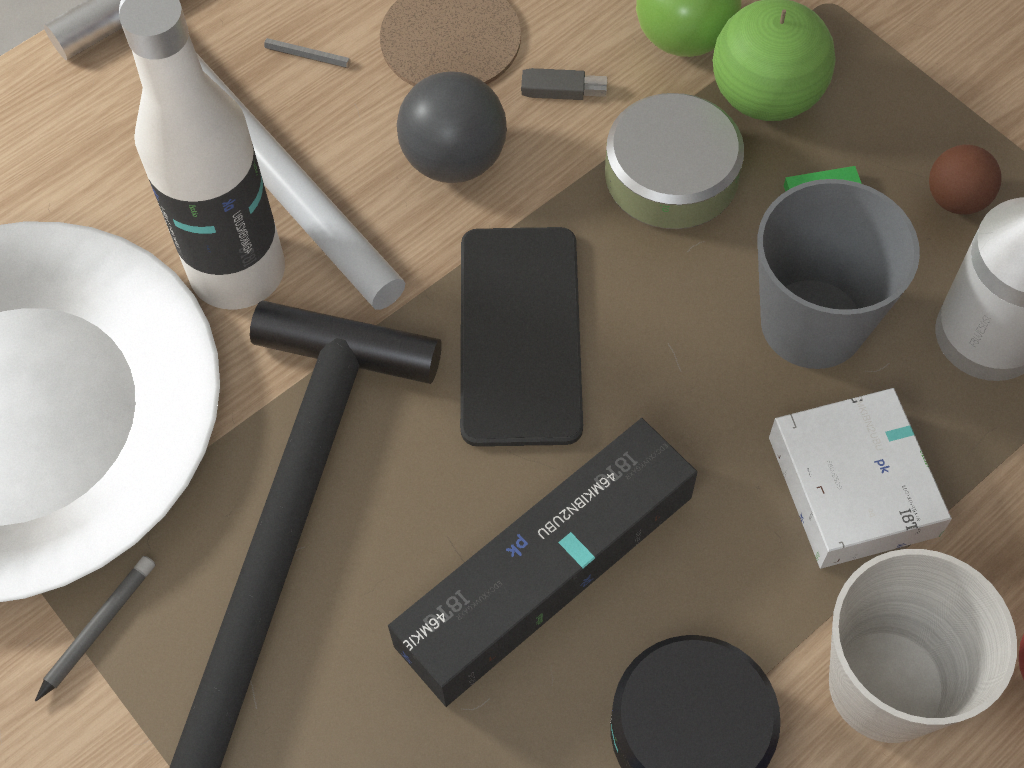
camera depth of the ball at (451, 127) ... 89.1 cm
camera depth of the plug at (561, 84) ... 96.7 cm
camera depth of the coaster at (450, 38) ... 99.7 cm
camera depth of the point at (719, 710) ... 74.9 cm
